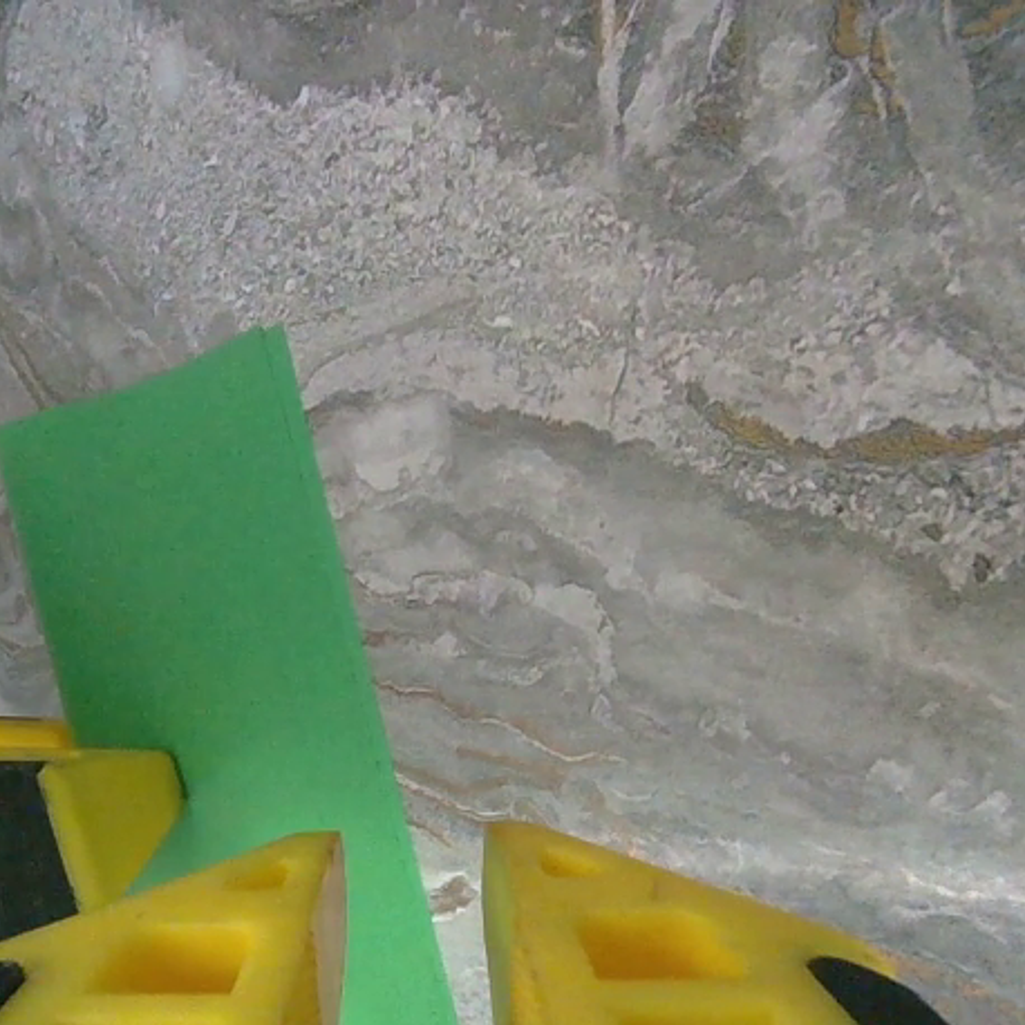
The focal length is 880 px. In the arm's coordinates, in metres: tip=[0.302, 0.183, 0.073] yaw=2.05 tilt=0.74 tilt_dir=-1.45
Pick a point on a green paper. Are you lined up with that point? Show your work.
Green paper: at (166, 497)
Going straight down, the gripper lands at: (655, 704)
Error right in the image ≈ -0.120 m
Error up in the image ≈ 0.022 m
Image right, in the arm's axes = (cos(yaw), sin(yaw)) = (cos(2.05), sin(2.05)) = (-0.461, 0.887)
Image up, in the arm's axes = (-sin(yaw), cos(yaw)) = (-0.887, -0.461)
Move = error right * image right + error up * image up = -0.120 * (-0.461, 0.887) + 0.022 * (-0.887, -0.461) = (0.036, -0.117) m
Target = tip + move = (0.302, 0.183) + (0.036, -0.117) = (0.338, 0.066) m
Length of the move = sqrt(0.036^2 + (-0.117)^2) = 0.122 m
Lined up (within 0.02 m)? 0.122 >= 0.02, so no
